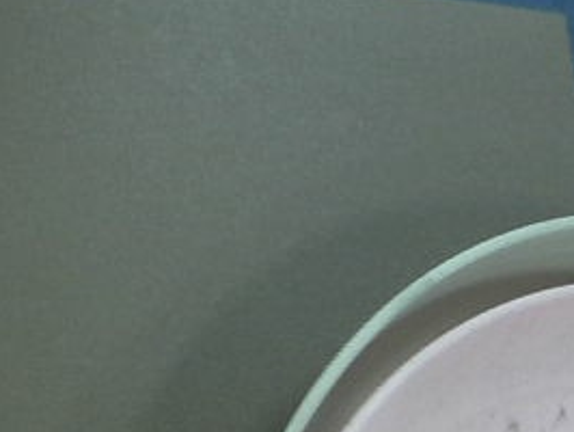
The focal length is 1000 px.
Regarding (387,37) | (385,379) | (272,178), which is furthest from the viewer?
(387,37)

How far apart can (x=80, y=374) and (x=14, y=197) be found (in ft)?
0.136

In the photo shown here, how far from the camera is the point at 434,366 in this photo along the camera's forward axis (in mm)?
202

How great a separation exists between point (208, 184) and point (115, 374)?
0.051 m

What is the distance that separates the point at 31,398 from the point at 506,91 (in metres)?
0.148

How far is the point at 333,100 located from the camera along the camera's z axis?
0.253 m

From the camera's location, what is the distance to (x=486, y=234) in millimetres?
256

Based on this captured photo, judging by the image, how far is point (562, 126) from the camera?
277 millimetres

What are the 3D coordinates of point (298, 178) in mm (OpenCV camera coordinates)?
(3, -9, 241)

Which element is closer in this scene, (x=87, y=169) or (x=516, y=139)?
(x=87, y=169)

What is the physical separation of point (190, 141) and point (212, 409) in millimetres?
63

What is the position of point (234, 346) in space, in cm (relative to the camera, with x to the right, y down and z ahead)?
(-1.2, 2.9, 21.9)

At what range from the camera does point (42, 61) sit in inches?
8.96

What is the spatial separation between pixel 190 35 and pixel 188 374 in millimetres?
84

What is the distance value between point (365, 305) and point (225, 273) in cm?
3.5

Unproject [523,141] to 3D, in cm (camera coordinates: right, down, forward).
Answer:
(6.0, -1.9, 27.0)

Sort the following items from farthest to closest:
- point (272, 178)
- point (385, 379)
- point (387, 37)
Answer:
1. point (387, 37)
2. point (272, 178)
3. point (385, 379)

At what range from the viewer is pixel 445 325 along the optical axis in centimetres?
22.8

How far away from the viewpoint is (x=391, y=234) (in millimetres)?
246

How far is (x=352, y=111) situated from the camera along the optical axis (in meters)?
0.253

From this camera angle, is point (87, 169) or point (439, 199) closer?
point (87, 169)

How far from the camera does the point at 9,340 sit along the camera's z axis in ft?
0.661
